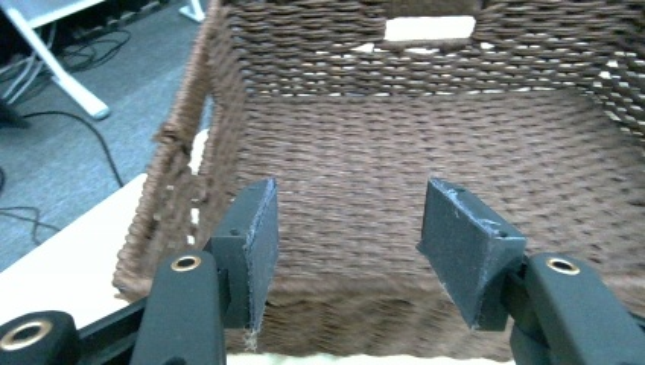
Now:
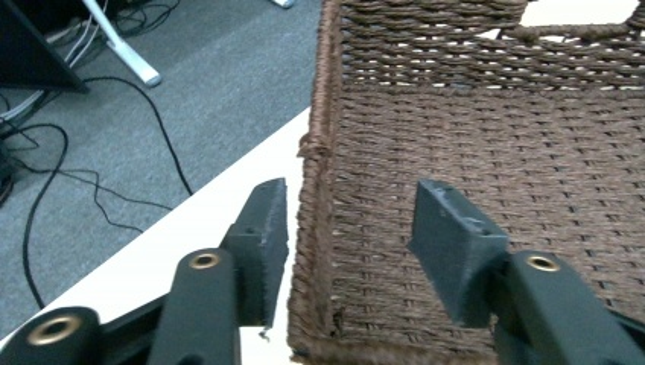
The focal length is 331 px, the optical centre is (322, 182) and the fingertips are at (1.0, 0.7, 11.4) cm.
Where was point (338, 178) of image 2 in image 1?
[238, 179]
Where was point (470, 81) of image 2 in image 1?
[361, 90]
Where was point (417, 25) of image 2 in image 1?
[301, 41]
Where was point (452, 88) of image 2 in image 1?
[347, 97]
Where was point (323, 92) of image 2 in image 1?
[186, 90]
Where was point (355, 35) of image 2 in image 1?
[250, 52]
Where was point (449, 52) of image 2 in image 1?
[335, 64]
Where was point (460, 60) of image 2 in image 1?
[345, 71]
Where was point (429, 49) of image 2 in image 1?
[317, 62]
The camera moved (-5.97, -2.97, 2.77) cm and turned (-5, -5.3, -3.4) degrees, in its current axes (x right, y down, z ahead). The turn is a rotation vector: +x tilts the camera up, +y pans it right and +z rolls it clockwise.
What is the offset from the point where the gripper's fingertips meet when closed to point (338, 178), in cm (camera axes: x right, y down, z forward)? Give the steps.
In image 1: (238, 179)
Lens distortion: small
Without the rotation = (238, 179) rotated by (5, 5.3, 3.4) degrees = (271, 146)
Disparity in x = 271 - 338 = -67 px
Pixels from centre = 271 - 322 = -51 px
Depth = (focal length * move right - pixels from centre * move ahead) / disparity = (331 * (-5.97) - (-51) * 2.77) / (-67) = (-1976.07 - (-141.27)) / (-67) = -1834.8 / (-67) = 27.4 cm
Right of the camera = (x - centre x) * depth / focal length = (338 - 322) * 27.4 / 331 = 1.3 cm
Down from the camera = (y - centre y) * depth / focal length = (178 - 182) * 27.4 / 331 = -0.3 cm
From the fingertips = (right, down, depth) - fingertips = (1.3, -0.3, 27.4) - (1.0, 0.7, 11.4) = (0.3, -1.0, 16.0) cm
Would the fingertips close on that exact spot? no
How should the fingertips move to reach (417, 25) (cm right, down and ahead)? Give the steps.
In image 1: (301, 41)
Lens distortion: small
Without the rotation = (301, 41) rotated by (5, 5.3, 3.4) degrees = (341, 5)
Disparity in x = 341 - 417 = -76 px
Pixels from centre = 341 - 322 = 19 px
Depth = (focal length * move right - pixels from centre * move ahead) / disparity = (331 * (-5.97) - 19 * 2.77) / (-76) = (-1976.07 - 52.63) / (-76) = -2028.7 / (-76) = 26.7 cm
Right of the camera = (x - centre x) * depth / focal length = (417 - 322) * 26.7 / 331 = 7.7 cm
Down from the camera = (y - centre y) * depth / focal length = (25 - 182) * 26.7 / 331 = -12.7 cm
From the fingertips = (right, down, depth) - fingertips = (7.7, -12.7, 26.7) - (1.0, 0.7, 11.4) = (6.7, -13.4, 15.3) cm
Would the fingertips close on that exact spot? no
